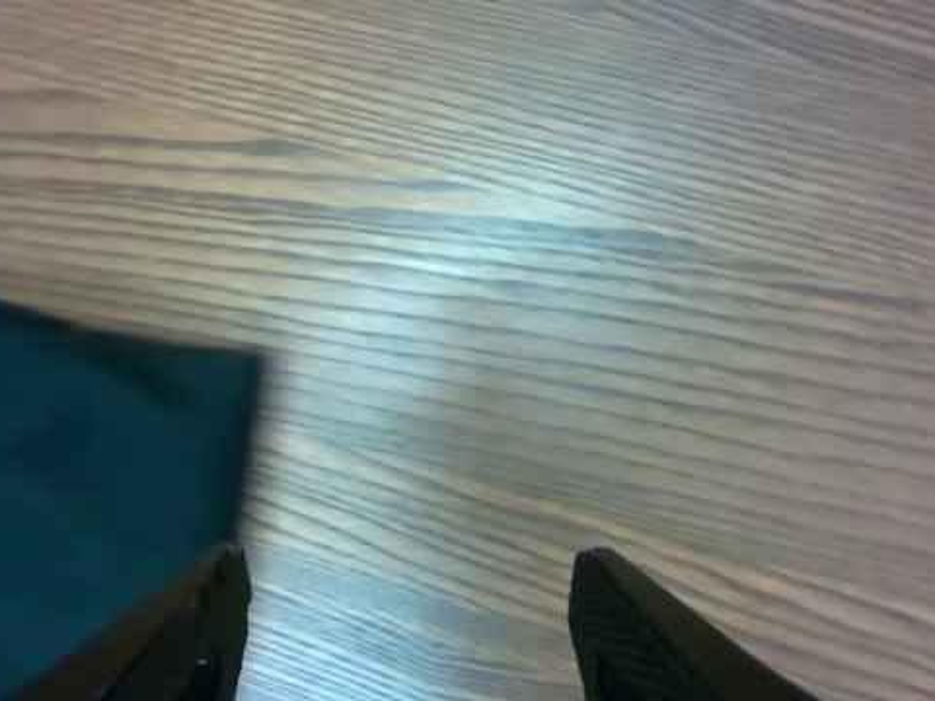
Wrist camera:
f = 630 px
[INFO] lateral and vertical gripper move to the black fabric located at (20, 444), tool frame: left by 0.181 m; down by 0.091 m
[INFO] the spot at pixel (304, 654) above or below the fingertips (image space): below
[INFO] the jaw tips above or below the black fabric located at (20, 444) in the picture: below
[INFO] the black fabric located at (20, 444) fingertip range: 0.266 m
